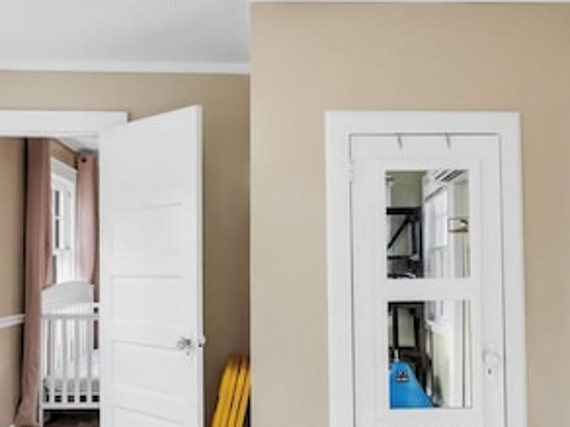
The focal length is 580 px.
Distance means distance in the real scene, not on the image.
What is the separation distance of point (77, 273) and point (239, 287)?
2969mm

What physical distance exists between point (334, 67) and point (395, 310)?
1071 millimetres

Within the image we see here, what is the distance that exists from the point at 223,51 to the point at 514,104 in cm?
161

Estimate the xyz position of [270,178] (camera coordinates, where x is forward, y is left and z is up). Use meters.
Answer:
(2.50, 0.06, 0.14)

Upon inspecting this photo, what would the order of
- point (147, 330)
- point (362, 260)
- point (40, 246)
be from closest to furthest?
point (362, 260) → point (147, 330) → point (40, 246)

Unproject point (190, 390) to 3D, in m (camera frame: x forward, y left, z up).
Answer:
(2.82, 0.47, -0.89)

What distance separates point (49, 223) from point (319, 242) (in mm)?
3166

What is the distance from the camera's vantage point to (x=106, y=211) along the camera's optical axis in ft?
10.9

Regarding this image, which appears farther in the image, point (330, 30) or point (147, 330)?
point (147, 330)

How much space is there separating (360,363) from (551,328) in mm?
832

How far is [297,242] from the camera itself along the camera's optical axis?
2.47 m

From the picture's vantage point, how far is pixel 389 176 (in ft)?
8.19

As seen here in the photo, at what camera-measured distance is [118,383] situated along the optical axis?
126 inches

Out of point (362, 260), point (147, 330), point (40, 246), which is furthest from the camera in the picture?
point (40, 246)

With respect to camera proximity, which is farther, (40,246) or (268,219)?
(40,246)

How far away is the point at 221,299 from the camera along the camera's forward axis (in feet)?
11.5

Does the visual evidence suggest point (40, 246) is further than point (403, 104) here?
Yes

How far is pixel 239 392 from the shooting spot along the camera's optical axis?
3.01 metres

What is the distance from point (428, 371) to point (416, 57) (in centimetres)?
135

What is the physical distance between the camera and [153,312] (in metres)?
3.04

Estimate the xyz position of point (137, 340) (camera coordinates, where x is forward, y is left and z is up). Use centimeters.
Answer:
(310, 80, -69)

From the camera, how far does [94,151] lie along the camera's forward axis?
601cm

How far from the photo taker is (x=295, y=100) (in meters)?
2.53
